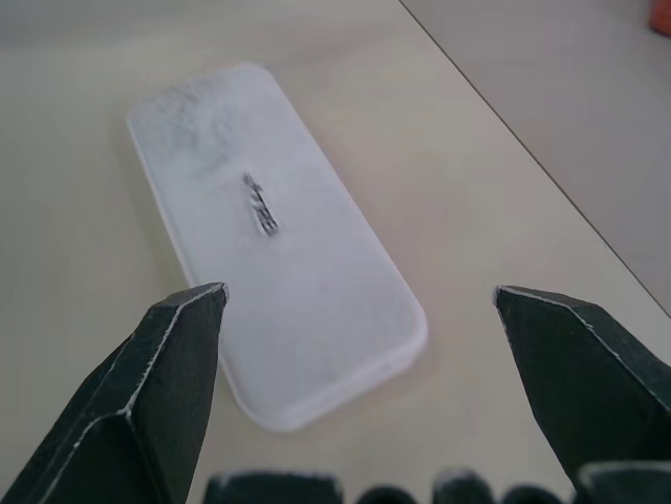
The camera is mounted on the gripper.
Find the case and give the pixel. (278, 242)
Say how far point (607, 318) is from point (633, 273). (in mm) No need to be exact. Somewhere around 192 millimeters.
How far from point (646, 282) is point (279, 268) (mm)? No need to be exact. Straight line: 196 millimeters.
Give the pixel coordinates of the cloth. I can't see the cloth here.
